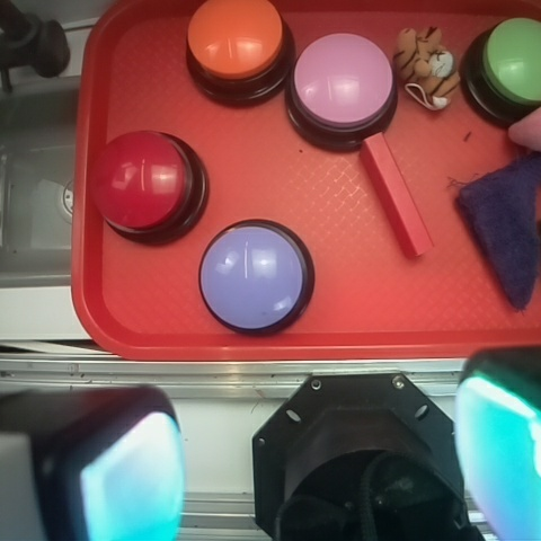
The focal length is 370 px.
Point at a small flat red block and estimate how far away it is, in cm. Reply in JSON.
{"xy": [396, 194], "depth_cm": 26.0}
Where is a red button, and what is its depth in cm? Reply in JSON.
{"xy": [140, 180], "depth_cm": 25.6}
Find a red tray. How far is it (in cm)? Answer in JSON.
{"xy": [343, 309], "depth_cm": 28.7}
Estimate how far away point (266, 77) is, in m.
0.272
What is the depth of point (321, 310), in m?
0.287
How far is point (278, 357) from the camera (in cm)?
27.8
